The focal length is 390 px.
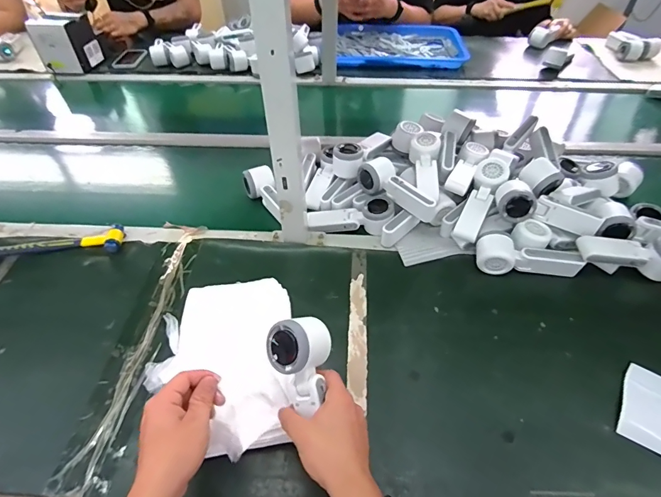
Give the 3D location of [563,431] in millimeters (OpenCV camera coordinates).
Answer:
(290, 228, 487)

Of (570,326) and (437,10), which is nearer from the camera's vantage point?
(570,326)

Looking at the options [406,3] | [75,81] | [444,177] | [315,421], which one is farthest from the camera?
[406,3]

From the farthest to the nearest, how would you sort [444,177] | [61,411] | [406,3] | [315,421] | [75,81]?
[406,3] → [75,81] → [444,177] → [61,411] → [315,421]

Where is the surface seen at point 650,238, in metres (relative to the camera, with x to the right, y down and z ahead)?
(0.524, -0.016, 0.640)

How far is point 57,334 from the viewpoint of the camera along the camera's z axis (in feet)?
1.955

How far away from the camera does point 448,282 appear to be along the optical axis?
2.133 feet

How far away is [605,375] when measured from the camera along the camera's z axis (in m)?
0.538

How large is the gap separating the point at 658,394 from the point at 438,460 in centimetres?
31.0

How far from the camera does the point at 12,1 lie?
4.788 ft

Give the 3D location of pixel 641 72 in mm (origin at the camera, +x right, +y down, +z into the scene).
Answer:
(974, -550, 1222)

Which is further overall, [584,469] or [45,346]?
[45,346]

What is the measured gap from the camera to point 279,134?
54.4 centimetres

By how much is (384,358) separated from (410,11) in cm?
139.5

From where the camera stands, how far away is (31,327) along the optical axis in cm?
60.6

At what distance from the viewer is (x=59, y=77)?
4.049 feet

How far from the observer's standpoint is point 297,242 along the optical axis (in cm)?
69.9

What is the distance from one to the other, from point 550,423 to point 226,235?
57.7 cm

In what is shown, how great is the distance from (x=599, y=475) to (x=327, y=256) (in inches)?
18.26

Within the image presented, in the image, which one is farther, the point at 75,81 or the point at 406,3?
the point at 406,3

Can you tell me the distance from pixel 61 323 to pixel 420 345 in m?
0.552

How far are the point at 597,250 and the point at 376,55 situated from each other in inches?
36.32

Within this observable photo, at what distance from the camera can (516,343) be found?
0.572m
